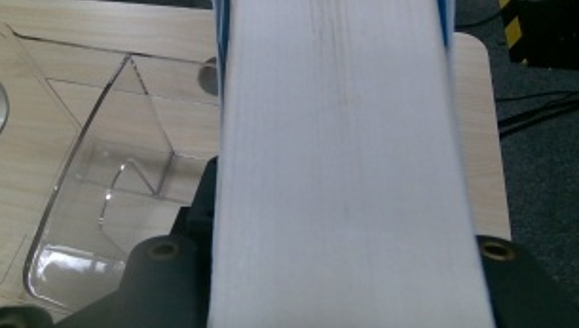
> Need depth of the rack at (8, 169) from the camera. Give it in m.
0.337 m
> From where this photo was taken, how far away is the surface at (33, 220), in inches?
12.4 in
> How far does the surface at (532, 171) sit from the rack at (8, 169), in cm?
121.1 cm
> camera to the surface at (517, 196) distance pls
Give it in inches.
43.8 in
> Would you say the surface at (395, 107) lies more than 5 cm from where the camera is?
yep
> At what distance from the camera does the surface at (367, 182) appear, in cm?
7.4 cm
